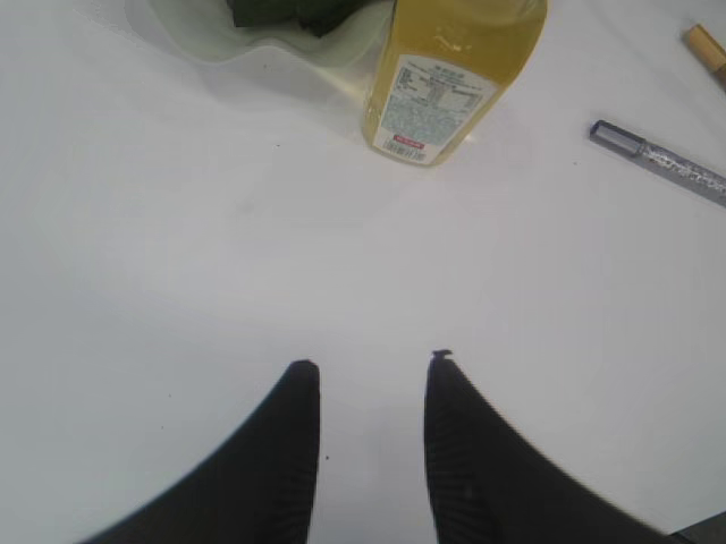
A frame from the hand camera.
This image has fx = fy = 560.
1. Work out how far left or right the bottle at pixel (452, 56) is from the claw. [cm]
right 3.2
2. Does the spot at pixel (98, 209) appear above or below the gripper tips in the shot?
above
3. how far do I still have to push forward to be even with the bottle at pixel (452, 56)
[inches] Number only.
5.3
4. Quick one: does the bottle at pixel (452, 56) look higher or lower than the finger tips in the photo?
higher
